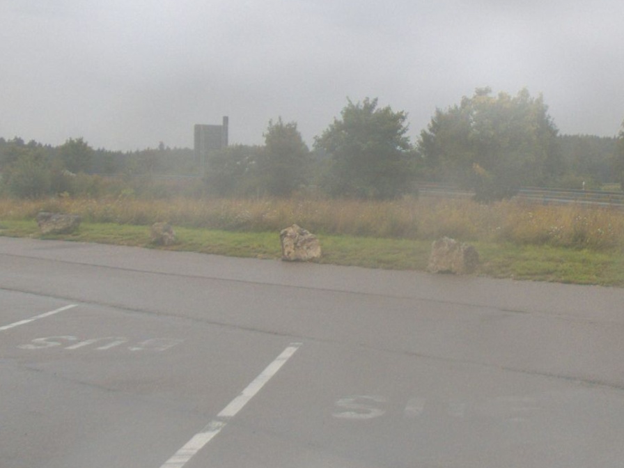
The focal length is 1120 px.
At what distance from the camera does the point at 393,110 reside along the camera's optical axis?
75322mm

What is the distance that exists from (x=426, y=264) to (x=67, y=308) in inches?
287

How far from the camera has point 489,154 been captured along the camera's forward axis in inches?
2170

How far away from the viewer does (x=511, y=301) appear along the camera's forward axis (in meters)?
15.3

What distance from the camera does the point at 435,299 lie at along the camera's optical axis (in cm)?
1586

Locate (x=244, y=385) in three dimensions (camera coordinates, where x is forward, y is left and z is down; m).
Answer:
(9.56, 0.56, 1.20)

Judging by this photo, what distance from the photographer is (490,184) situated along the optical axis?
55309 mm

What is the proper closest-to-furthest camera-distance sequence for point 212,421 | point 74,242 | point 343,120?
point 212,421
point 74,242
point 343,120

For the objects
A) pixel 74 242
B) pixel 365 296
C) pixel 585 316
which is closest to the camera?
pixel 585 316

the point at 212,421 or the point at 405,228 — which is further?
the point at 405,228

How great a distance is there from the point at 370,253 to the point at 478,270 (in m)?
3.50

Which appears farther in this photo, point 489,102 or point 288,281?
point 489,102

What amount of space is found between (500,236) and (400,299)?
23.8 ft

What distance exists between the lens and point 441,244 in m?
19.9

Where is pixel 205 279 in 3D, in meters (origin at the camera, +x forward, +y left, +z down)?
(19.78, 1.81, 0.74)

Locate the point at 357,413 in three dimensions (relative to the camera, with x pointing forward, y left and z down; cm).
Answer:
(821, -33, 124)

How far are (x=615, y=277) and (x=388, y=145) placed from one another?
59535mm

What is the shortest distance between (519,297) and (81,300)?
6307 mm

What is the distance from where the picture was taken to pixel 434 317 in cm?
1407

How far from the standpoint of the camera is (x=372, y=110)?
77.5 m

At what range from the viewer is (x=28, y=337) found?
12.9 m

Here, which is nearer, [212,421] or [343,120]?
[212,421]

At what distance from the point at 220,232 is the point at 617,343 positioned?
61.4ft
